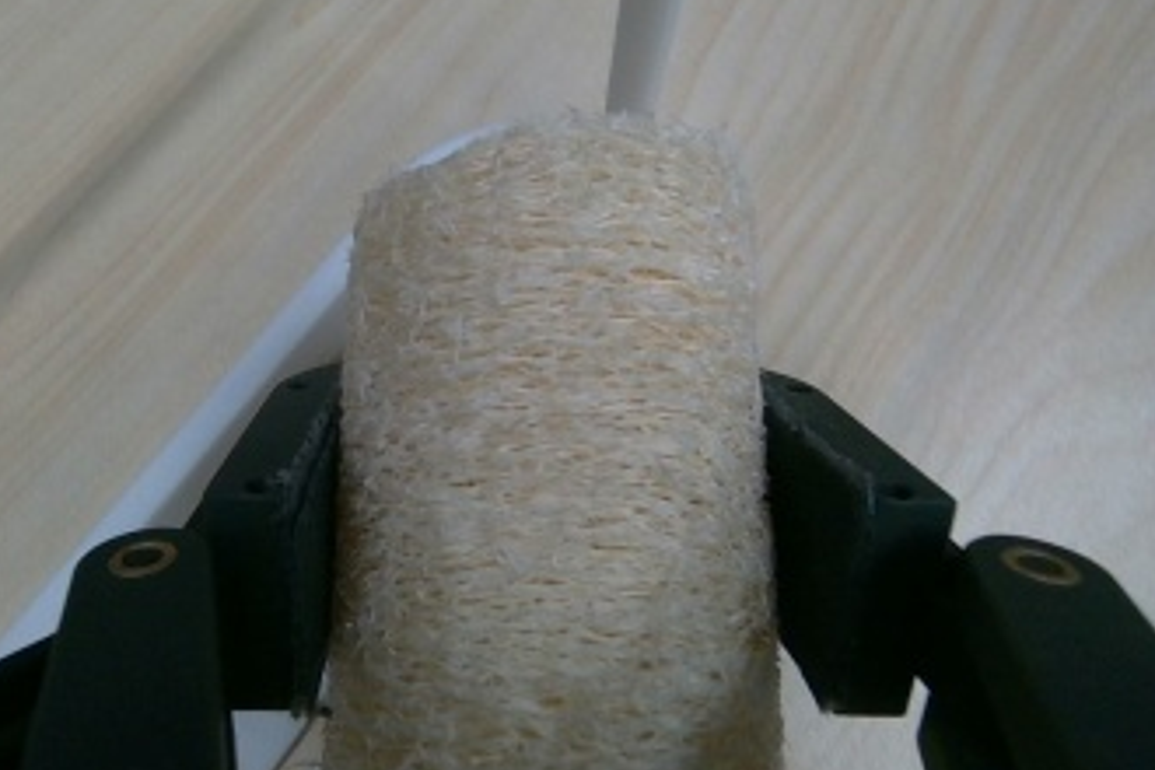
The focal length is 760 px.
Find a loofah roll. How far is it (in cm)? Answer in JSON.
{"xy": [558, 628], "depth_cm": 5.5}
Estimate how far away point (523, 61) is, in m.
0.165
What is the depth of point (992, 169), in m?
0.150
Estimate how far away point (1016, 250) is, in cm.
14.4
